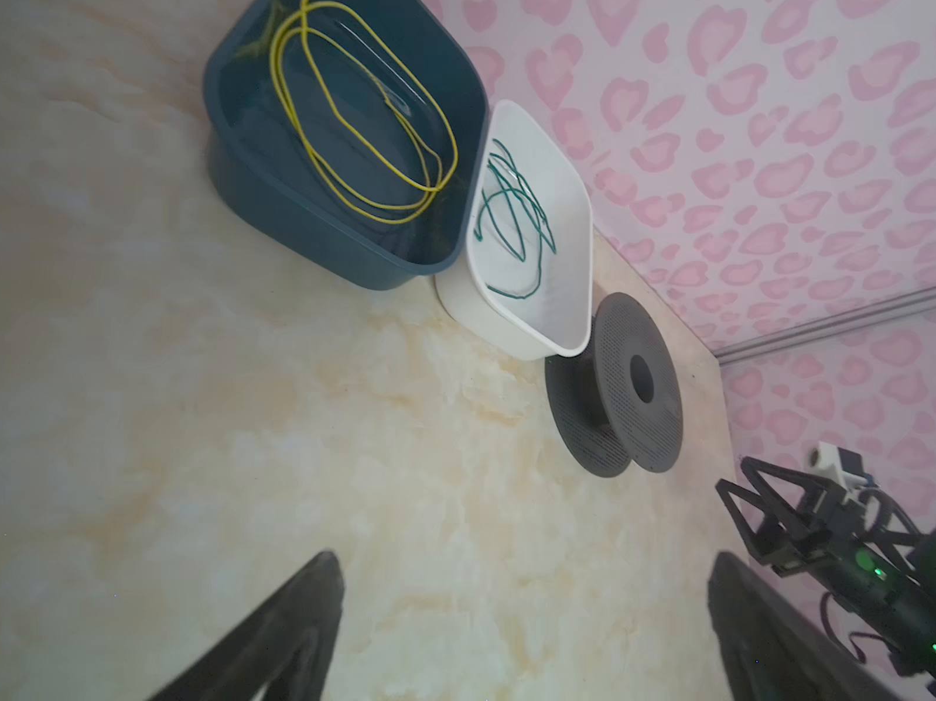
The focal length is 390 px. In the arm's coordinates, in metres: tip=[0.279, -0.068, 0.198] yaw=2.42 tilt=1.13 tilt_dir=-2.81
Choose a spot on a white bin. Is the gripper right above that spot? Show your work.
White bin: pixel (557, 319)
Spot straight below the gripper: (259, 561)
Error right in the picture ≈ 0.226 m
Error up in the picture ≈ 0.217 m
Picture right, in the arm's axes = (cos(yaw), sin(yaw)) = (cos(2.42), sin(2.42)) = (-0.751, 0.661)
Picture up, in the arm's axes = (-sin(yaw), cos(yaw)) = (-0.661, -0.751)
Move = error right × picture right + error up × picture up = 0.226 × (-0.751, 0.661) + 0.217 × (-0.661, -0.751) = (-0.313, -0.014) m
Target = tip + move = (0.279, -0.068) + (-0.313, -0.014) = (-0.034, -0.082) m
Distance to move = √((-0.313)² + (-0.014)²) = 0.313 m
Lined up (within 0.02 m)? 0.313 ≥ 0.02, so no
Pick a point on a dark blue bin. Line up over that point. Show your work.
Dark blue bin: pixel (268, 182)
Spot straight below the gripper: (259, 561)
Error right in the picture ≈ -0.056 m (as if seen from straight overhead; perspective puts the point's pixel right of the landing spot)
Error up in the picture ≈ 0.167 m
Picture right, in the arm's axes = (cos(yaw), sin(yaw)) = (cos(2.42), sin(2.42)) = (-0.751, 0.661)
Picture up, in the arm's axes = (-sin(yaw), cos(yaw)) = (-0.661, -0.751)
Move = error right × picture right + error up × picture up = -0.056 × (-0.751, 0.661) + 0.167 × (-0.661, -0.751) = (-0.068, -0.162) m
Target = tip + move = (0.279, -0.068) + (-0.068, -0.162) = (0.211, -0.230) m
Distance to move = √((-0.068)² + (-0.162)²) = 0.176 m
Lined up before the move (within 0.02 m)? 0.176 ≥ 0.02, so no
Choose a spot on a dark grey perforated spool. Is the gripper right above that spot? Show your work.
Dark grey perforated spool: pixel (612, 389)
Spot straight below the gripper: (259, 561)
Error right in the picture ≈ 0.265 m
Error up in the picture ≈ 0.141 m
Picture right, in the arm's axes = (cos(yaw), sin(yaw)) = (cos(2.42), sin(2.42)) = (-0.751, 0.661)
Picture up, in the arm's axes = (-sin(yaw), cos(yaw)) = (-0.661, -0.751)
Move = error right × picture right + error up × picture up = 0.265 × (-0.751, 0.661) + 0.141 × (-0.661, -0.751) = (-0.292, 0.069) m
Target = tip + move = (0.279, -0.068) + (-0.292, 0.069) = (-0.013, 0.001) m
Distance to move = √((-0.292)² + 0.069²) = 0.300 m
Lined up (within 0.02 m)? 0.300 ≥ 0.02, so no
